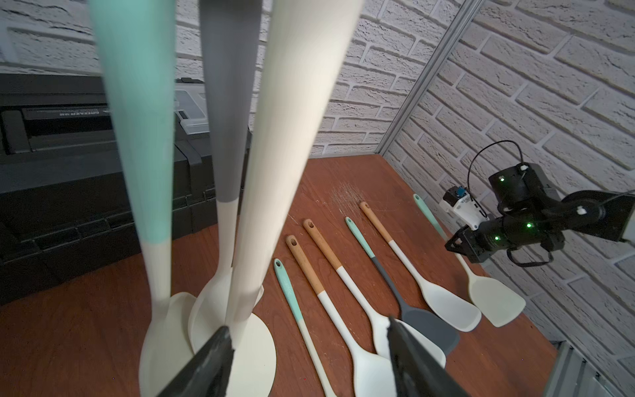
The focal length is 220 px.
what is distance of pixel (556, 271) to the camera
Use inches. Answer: 21.6
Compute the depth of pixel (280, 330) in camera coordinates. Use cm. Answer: 35.4
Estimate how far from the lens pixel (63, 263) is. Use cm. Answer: 26.9
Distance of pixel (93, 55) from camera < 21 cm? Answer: No
